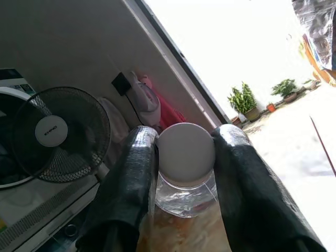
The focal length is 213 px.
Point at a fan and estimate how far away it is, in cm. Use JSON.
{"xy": [53, 134], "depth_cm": 67.7}
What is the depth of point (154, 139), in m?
0.094
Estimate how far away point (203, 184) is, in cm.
10.3
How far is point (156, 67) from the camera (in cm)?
91.5
